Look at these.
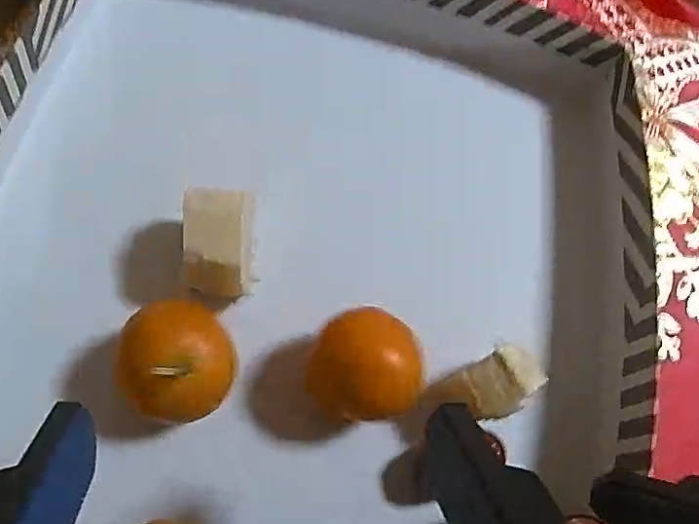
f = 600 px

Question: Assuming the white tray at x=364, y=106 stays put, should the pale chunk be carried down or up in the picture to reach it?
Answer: up

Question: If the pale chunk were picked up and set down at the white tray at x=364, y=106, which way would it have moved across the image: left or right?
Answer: right

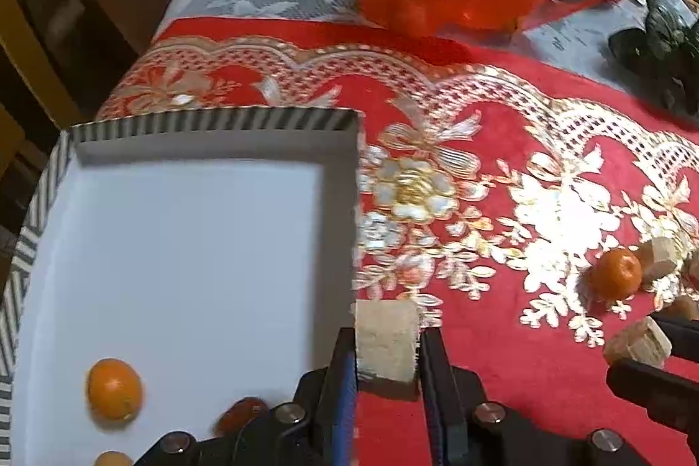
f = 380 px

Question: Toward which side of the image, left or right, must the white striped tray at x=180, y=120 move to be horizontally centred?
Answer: right

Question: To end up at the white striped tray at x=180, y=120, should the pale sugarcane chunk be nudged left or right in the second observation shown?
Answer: left

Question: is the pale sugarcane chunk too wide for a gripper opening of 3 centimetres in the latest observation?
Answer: No

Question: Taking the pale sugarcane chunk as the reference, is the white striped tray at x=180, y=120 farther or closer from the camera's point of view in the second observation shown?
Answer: farther

